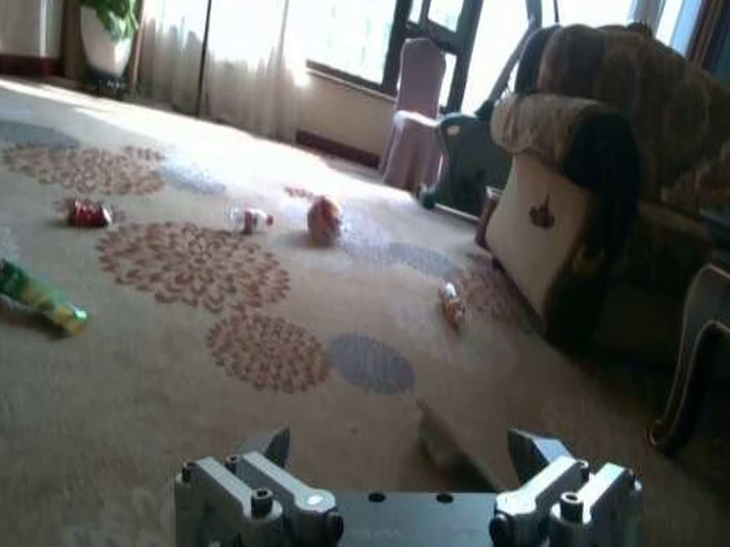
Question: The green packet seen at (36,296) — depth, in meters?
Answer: 1.000 m.

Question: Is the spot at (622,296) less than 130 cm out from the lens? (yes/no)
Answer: no

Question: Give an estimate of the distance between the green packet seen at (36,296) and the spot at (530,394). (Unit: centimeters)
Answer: roughly 125.2 cm

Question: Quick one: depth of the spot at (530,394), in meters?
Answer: Its depth is about 1.327 m.

